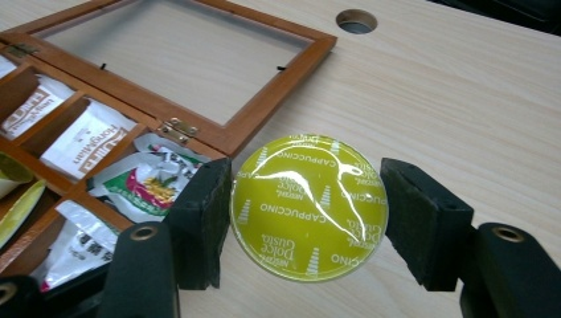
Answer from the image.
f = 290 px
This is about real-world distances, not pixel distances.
A straight line from the point at (109, 221) to the point at (484, 98) would be 332 mm long.
A straight line from the point at (199, 297) to the round yellow-green foil-topped coffee capsule at (308, 206) would be 146 mm long.
A straight line from the point at (342, 154) to the point at (498, 69) would be 312 mm long.
A straight line from the point at (113, 221) to the point at (377, 300) would be 170 mm long.
The camera is separated from the point at (498, 69) by 298 mm.
